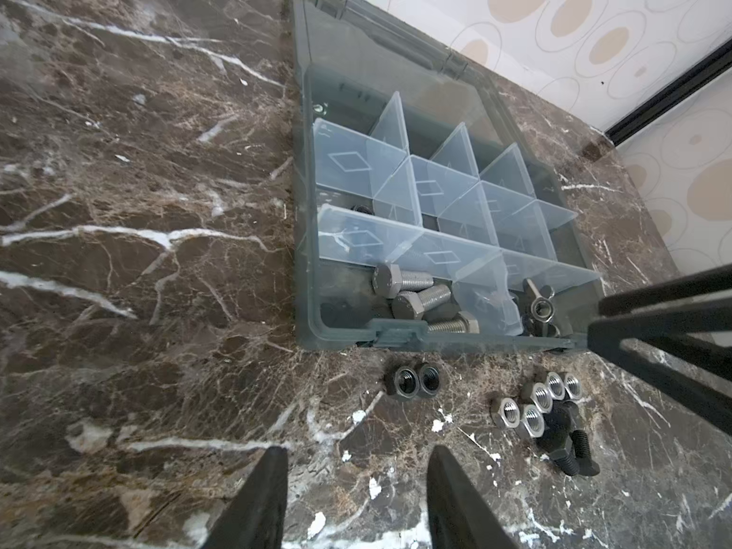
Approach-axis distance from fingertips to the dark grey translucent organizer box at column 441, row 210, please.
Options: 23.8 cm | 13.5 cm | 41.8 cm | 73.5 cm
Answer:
23.8 cm
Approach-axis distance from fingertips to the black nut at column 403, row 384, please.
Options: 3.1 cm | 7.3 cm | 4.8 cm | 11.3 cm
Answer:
11.3 cm
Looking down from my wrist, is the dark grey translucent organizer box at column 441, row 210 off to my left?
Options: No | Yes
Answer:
No
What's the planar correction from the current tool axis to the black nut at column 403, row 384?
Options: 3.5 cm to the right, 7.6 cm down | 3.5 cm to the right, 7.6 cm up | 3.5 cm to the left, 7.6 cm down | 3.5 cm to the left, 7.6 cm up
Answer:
3.5 cm to the right, 7.6 cm down
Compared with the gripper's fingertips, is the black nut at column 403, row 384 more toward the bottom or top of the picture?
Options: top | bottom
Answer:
top
